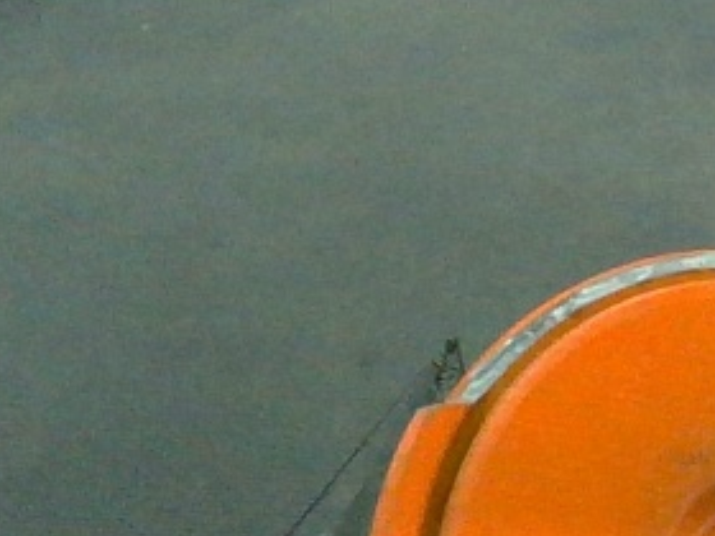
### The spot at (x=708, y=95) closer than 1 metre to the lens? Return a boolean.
true

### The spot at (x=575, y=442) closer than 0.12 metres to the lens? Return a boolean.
true

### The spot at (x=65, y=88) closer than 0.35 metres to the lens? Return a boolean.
false

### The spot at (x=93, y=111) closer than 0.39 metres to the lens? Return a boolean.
false

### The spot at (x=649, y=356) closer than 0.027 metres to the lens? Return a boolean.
false

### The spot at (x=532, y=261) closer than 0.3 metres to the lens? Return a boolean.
false

